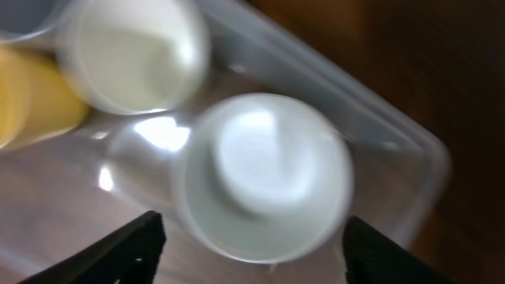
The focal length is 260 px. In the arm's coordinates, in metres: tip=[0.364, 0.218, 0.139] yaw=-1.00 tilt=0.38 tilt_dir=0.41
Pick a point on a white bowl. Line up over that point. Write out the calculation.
White bowl: at (263, 177)
Where the gripper would land: (241, 175)
Error right in the image ≈ 0.019 m
Error up in the image ≈ -0.002 m
Image right, in the arm's axes = (cos(yaw), sin(yaw)) = (cos(-1.00), sin(-1.00)) = (0.540, -0.841)
Image up, in the arm's axes = (-sin(yaw), cos(yaw)) = (0.841, 0.540)
Move = error right · image right + error up · image up = 0.019 · (0.540, -0.841) + (-0.002) · (0.841, 0.540) = (0.009, -0.017) m
Target = tip + move = (0.364, 0.218) + (0.009, -0.017) = (0.373, 0.201) m
Length of the move = √(0.009² + (-0.017)²) = 0.019 m
Lined up before moving (within 0.02 m)? 0.019 < 0.02, so yes
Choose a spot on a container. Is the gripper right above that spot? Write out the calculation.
Container: at (99, 181)
Where the gripper would land: (241, 175)
Error right in the image ≈ -0.134 m
Error up in the image ≈ -0.012 m
Image right, in the arm's axes = (cos(yaw), sin(yaw)) = (cos(-1.00), sin(-1.00)) = (0.540, -0.841)
Image up, in the arm's axes = (-sin(yaw), cos(yaw)) = (0.841, 0.540)
Move = error right · image right + error up · image up = -0.134 · (0.540, -0.841) + (-0.012) · (0.841, 0.540) = (-0.082, 0.106) m
Target = tip + move = (0.364, 0.218) + (-0.082, 0.106) = (0.282, 0.324) m
Length of the move = √((-0.082)² + 0.106²) = 0.134 m
Lined up (within 0.02 m)? 0.134 ≥ 0.02, so no
